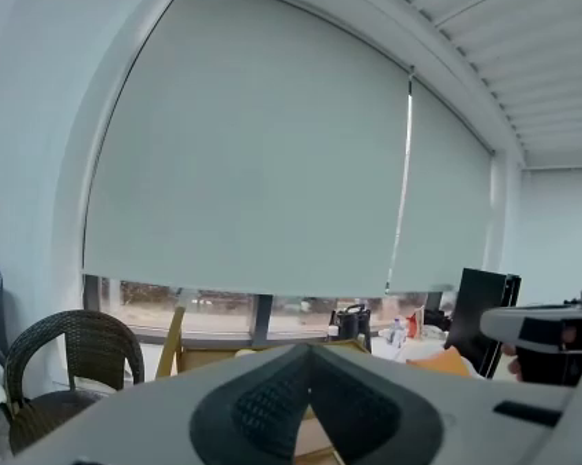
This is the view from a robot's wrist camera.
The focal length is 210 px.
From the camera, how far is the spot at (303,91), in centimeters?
104.5 cm, roughly.
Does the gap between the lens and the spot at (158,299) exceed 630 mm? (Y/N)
Y
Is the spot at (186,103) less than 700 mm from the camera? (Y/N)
N
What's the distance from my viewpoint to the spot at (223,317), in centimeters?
119.9 cm, roughly.
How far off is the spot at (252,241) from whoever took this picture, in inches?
39.2 in, roughly.
